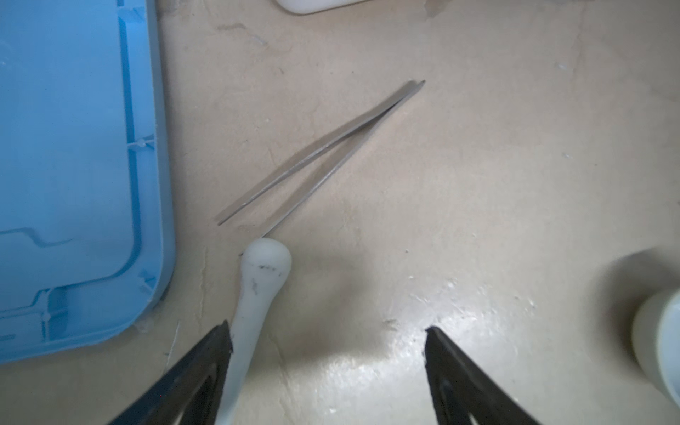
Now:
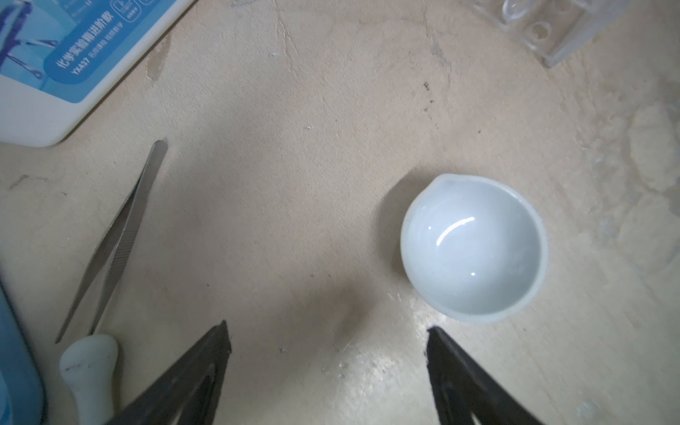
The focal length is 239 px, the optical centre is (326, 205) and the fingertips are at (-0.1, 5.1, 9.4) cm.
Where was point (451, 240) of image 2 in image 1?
out of view
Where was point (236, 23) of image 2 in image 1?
[536, 13]
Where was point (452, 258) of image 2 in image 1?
out of view
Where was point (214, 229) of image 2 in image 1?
[435, 200]
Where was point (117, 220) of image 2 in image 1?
[339, 138]
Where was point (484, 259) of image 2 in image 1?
out of view
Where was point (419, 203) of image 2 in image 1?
out of view
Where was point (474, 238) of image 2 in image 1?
out of view
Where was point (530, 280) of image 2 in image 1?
out of view
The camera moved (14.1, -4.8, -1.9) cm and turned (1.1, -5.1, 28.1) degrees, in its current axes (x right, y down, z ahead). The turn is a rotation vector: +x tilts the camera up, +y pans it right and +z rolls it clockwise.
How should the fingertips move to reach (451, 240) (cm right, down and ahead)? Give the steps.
Same point in image 1: out of view, so can't triangulate
Depth ≈ 12.7 cm
Right of the camera ≈ 6.7 cm
Down from the camera ≈ 1.7 cm
From the fingertips = (right, down, depth) − fingertips = (6.7, 1.7, 12.7) − (-0.1, 5.1, 9.4) = (6.8, -3.4, 3.3) cm
Between the fingers? no
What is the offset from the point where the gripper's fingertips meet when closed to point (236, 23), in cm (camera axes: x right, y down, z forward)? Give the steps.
Same point in image 1: (536, 13)
Lens distortion: small
Without the rotation = (536, 13) rotated by (-1.1, 5.1, -28.1) degrees = (447, -76)
Shift in x = 447 − 236 = 211 px
Pixels from centre = 447 − 326 = 121 px
Depth = (focal length × move right − pixels from centre × move ahead) ÷ shift = (239 × 14.1 − 121 × (-1.9)) ÷ 211 = (3369.9 − (-229.9)) ÷ 211 = 3599.8 ÷ 211 = 17.1 cm
Right of the camera ≈ -6.4 cm
Down from the camera ≈ -12.2 cm
From the fingertips = (right, down, depth) − fingertips = (-6.4, -12.2, 17.1) − (-0.1, 5.1, 9.4) = (-6.3, -17.3, 7.7) cm
Between the fingers? no
